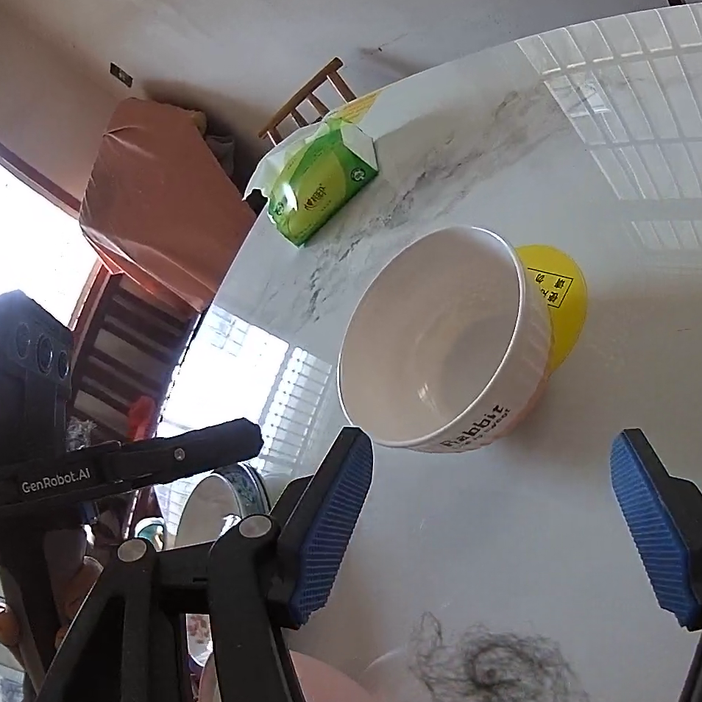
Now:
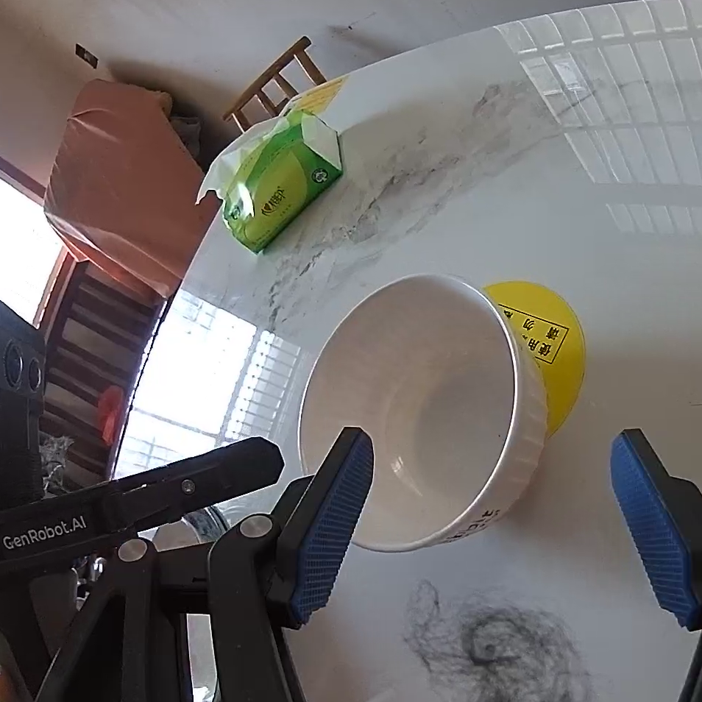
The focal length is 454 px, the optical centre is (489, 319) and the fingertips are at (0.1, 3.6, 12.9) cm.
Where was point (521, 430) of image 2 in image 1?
[521, 349]
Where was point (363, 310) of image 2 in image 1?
[395, 266]
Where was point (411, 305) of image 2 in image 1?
[437, 257]
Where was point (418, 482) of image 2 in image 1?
[437, 403]
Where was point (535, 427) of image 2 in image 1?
[535, 354]
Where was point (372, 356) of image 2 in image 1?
[405, 303]
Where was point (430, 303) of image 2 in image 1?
[454, 253]
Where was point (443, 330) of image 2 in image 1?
[465, 278]
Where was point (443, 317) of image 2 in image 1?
[464, 264]
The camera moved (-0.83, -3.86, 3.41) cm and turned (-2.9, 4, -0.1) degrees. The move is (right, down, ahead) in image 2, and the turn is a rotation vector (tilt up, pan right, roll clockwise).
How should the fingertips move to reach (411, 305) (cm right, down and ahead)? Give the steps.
Match in image 1: (437, 257)
Lens distortion: small
Corrected for the turn = (437, 257) rotated by (2.9, -4, 0.1) degrees = (404, 232)
Disparity in y = 232 - 305 = -73 px
Pixels from centre = 232 - 319 = -87 px
Depth = (focal length × move down - pixels from centre × move ahead) / disparity = (454 × (-3.86) - (-87) × 3.41) / (-73) = (-1752.44 - (-296.67)) / (-73) = -1455.77 / (-73) = 19.9 cm
Right of the camera = (x - centre x) × depth / focal length = (411 - 489) × 19.9 / 454 = -3.4 cm
Down from the camera = (y - centre y) × depth / focal length = (305 - 319) × 19.9 / 454 = -0.6 cm
Offset = (right, down, depth) - fingertips = (-3.4, -0.6, 19.9) - (0.1, 3.6, 12.9) = (-3.5, -4.2, 7.0) cm
Between the fingers? no
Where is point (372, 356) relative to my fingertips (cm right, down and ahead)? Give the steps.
Match in image 1: (405, 303)
Lens distortion: small
Corrected for the turn = (405, 303) rotated by (2.9, -4, 0.1) degrees = (371, 279)
Disparity in y = 279 - 356 = -77 px
Pixels from centre = 279 - 319 = -40 px
Depth = (focal length × move down - pixels from centre × move ahead) / disparity = (454 × (-3.86) - (-40) × 3.41) / (-77) = (-1752.44 - (-136.4)) / (-77) = -1616.04 / (-77) = 21.0 cm
Right of the camera ≈ -5.5 cm
Down from the camera ≈ 1.8 cm
Offset = (right, down, depth) - fingertips = (-5.5, 1.8, 21.0) - (0.1, 3.6, 12.9) = (-5.6, -1.8, 8.1) cm
Between the fingers? no
